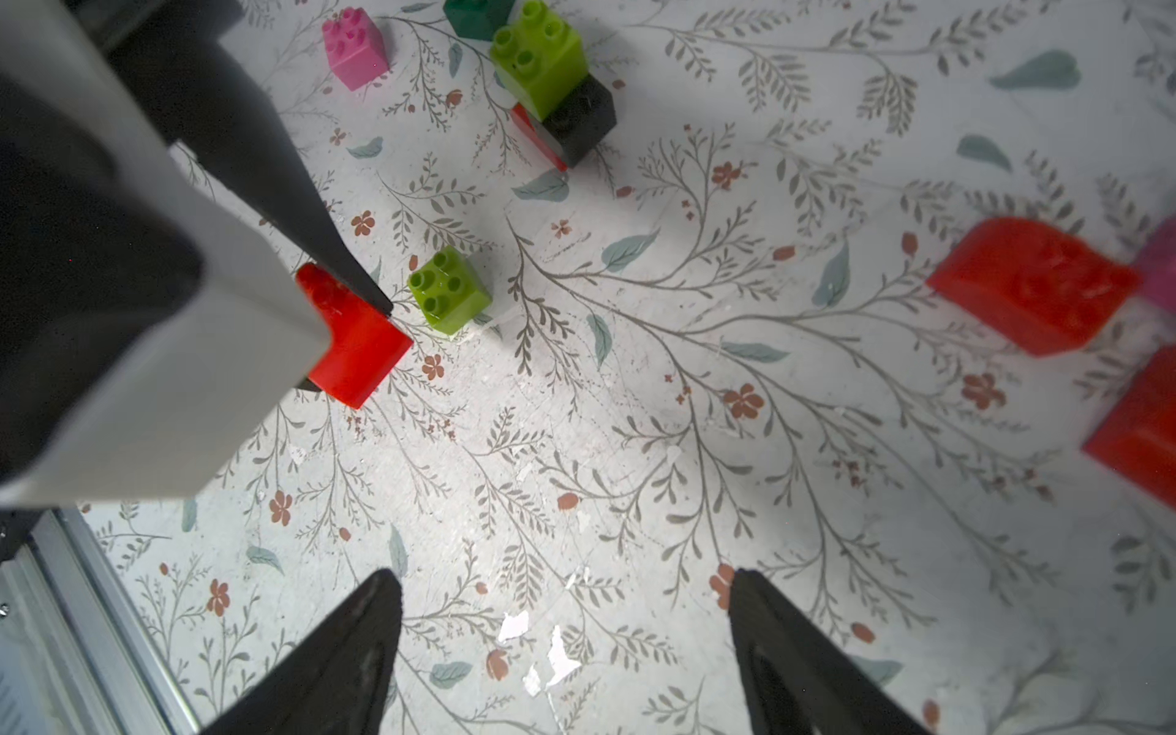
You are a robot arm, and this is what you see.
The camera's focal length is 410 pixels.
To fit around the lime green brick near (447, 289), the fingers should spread 0.03 m.
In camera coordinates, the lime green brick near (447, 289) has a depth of 0.21 m.
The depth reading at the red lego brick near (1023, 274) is 0.15 m.
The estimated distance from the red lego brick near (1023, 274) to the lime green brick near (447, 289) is 0.24 m.
